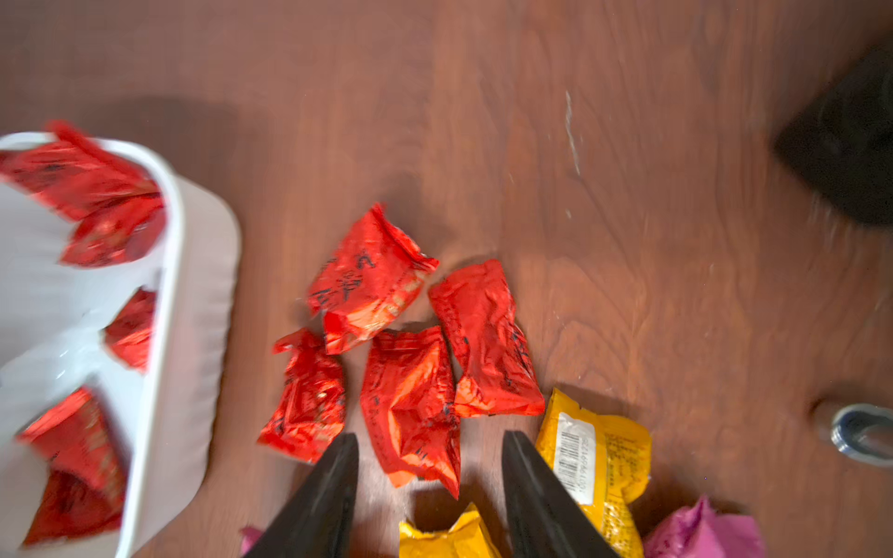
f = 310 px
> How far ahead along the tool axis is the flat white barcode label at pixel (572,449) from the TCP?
about 52mm
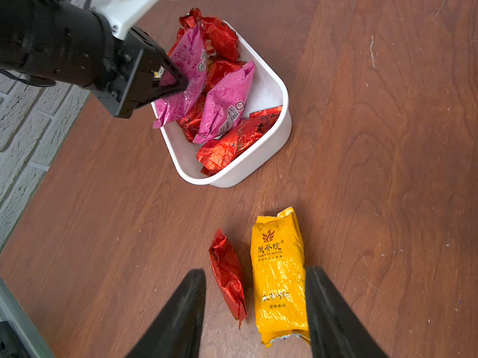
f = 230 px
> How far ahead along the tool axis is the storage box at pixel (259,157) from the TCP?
about 185mm
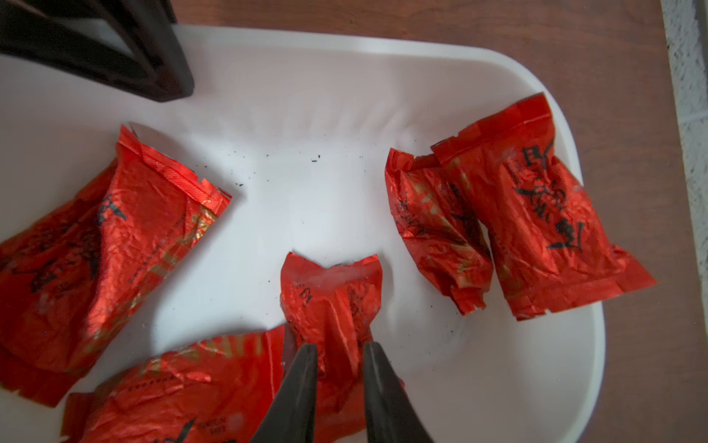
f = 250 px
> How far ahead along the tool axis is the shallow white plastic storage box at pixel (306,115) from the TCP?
about 71mm
